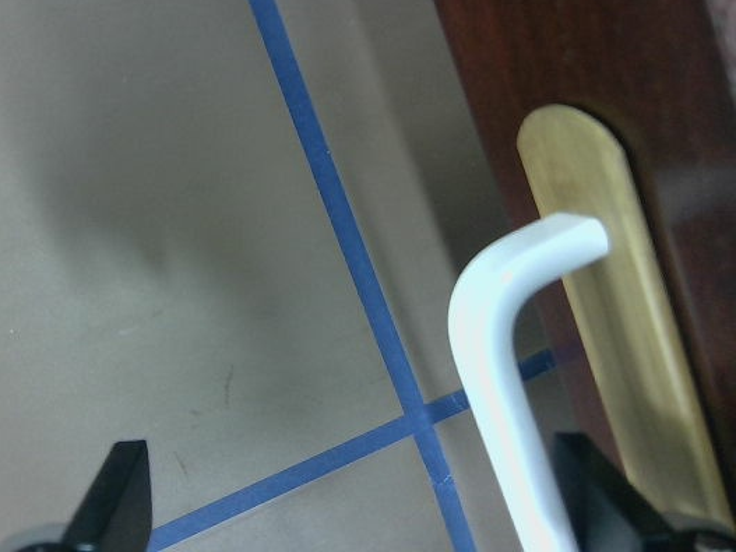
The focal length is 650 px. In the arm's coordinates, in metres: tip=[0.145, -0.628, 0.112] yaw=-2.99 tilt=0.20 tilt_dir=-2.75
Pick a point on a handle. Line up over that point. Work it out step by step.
Handle: pixel (500, 357)
Spot straight below the gripper: (273, 339)
Offset right in the image ≈ 0.018 m
Offset up in the image ≈ 0.035 m (measured parallel to the ground, though from here the point appears below the landing spot)
Image right, in the arm's axes = (cos(yaw), sin(yaw)) = (cos(-2.99), sin(-2.99)) = (-0.989, -0.151)
Image up, in the arm's axes = (-sin(yaw), cos(yaw)) = (0.151, -0.989)
Move = offset right * image right + offset up * image up = 0.018 * (-0.989, -0.151) + 0.035 * (0.151, -0.989) = (-0.013, -0.037) m
Target = tip + move = (0.145, -0.628) + (-0.013, -0.037) = (0.132, -0.665) m
Length of the move = sqrt((-0.013)^2 + (-0.037)^2) = 0.039 m
Lined up already (within 0.02 m)? 0.039 >= 0.02, so no
